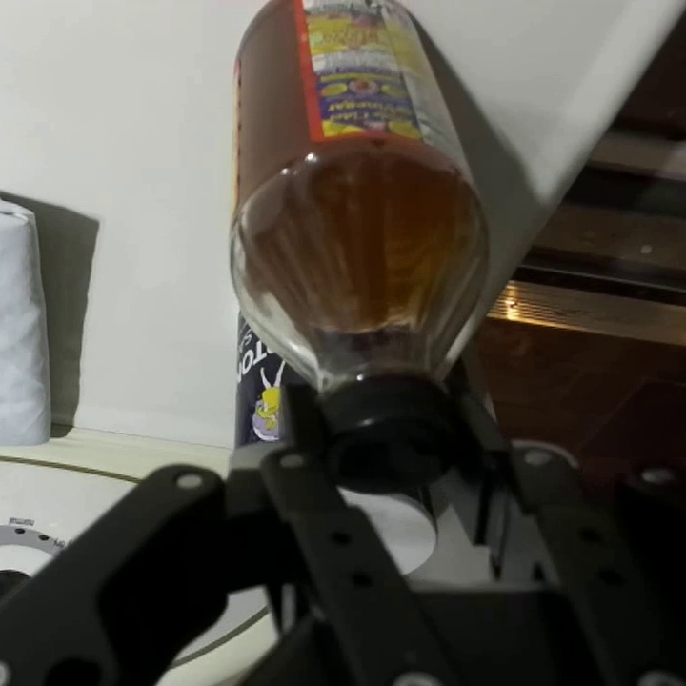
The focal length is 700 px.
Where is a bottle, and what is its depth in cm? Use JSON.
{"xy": [359, 246], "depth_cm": 16.6}
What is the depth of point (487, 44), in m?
0.271
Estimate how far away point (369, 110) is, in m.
0.178
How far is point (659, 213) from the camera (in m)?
1.304
